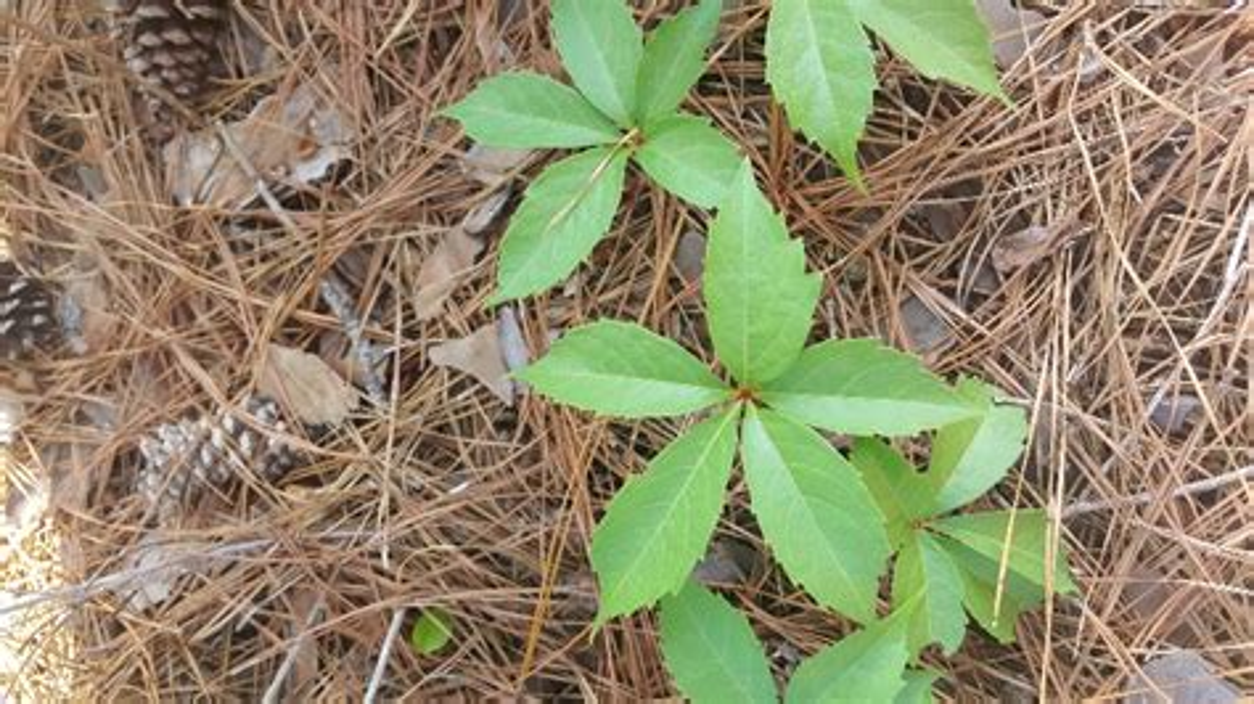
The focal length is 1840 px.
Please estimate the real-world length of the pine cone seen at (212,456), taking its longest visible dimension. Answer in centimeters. 6.8
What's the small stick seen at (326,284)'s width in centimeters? 0.7
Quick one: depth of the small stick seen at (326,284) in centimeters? 80.4
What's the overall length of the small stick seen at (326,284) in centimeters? 14.2
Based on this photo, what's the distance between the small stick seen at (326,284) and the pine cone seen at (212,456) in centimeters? 9.0
